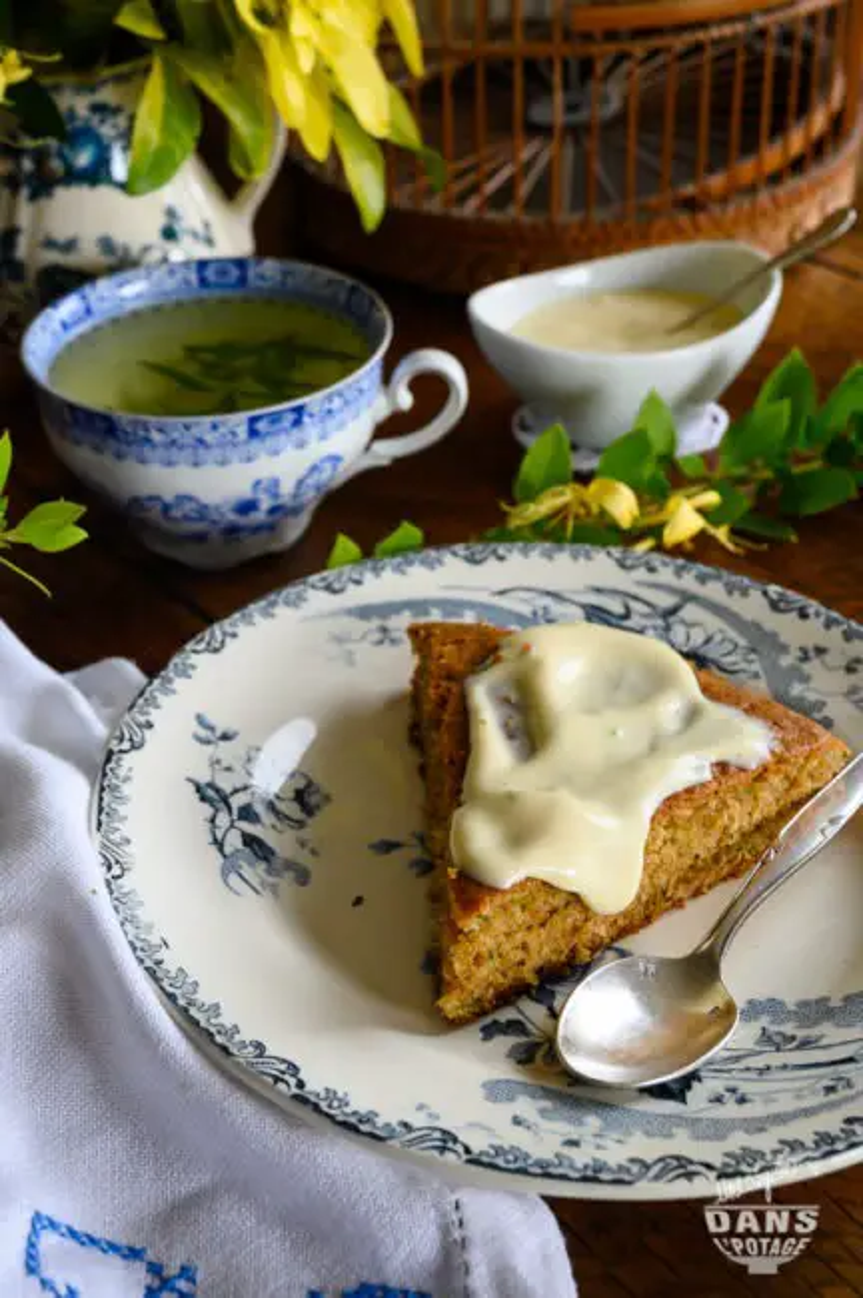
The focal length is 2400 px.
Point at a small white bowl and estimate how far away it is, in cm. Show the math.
Pixel: (628, 374)
Edges: (496, 366), (776, 302)
Size in the image = √((776 − 496)² + (366 − 302)²) = 287 px
Actual size ≈ 9.0 cm
Distance from the camera = focal length × actual size / size in the image = 2400 × 9.0 / 287 = 75.3 cm
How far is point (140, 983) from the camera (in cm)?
58.2
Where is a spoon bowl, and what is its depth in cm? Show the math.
Pixel: (646, 1019)
Edges: (558, 1047), (730, 993)
Size in the image = √((730 − 558)² + (1047 − 993)²) = 180 px
Actual size ≈ 4.3 cm
Distance from the camera = focal length × actual size / size in the image = 2400 × 4.3 / 180 = 57.3 cm
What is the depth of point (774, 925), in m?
0.60
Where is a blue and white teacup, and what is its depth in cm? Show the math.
Pixel: (242, 450)
Edges: (46, 426), (466, 402)
Size in the image = √((466 − 46)² + (426 − 402)²) = 421 px
Actual size ≈ 12.3 cm
Distance from the camera = focal length × actual size / size in the image = 2400 × 12.3 / 421 = 70.1 cm
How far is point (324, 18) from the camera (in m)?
0.69
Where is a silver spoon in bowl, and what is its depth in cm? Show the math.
Pixel: (780, 262)
Edges: (666, 332), (856, 212)
Size in the image = √((856 − 666)² + (332 − 212)²) = 225 px
Actual size ≈ 7.5 cm
Distance from the camera = focal length × actual size / size in the image = 2400 × 7.5 / 225 = 80.0 cm
